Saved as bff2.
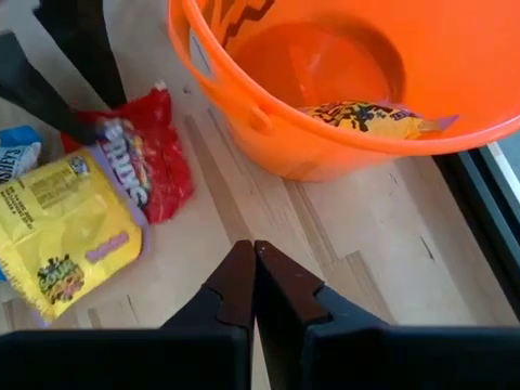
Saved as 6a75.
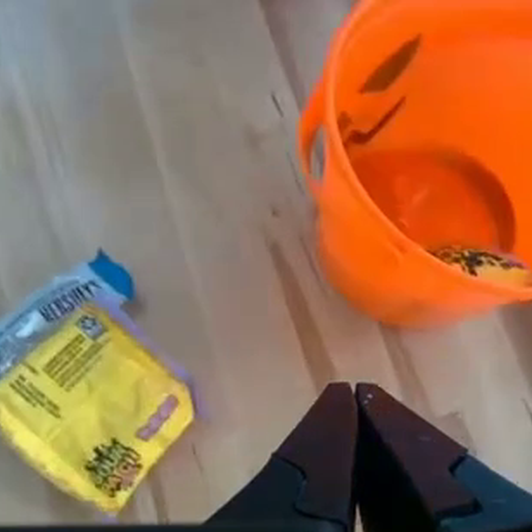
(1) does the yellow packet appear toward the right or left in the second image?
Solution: left
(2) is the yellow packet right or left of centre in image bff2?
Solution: left
